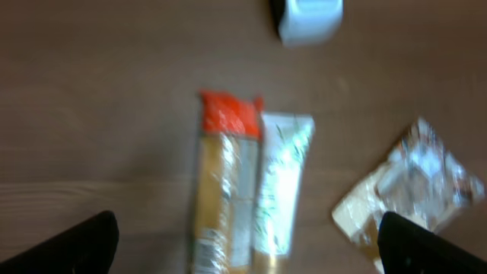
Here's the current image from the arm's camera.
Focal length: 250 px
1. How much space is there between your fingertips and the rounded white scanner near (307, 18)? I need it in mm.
343 mm.
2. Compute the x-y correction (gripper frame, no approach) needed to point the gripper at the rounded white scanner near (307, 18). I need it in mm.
90 mm right, 70 mm up.
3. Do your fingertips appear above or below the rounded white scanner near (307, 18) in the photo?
Below.
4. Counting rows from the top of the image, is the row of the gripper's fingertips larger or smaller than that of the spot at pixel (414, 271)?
Smaller.
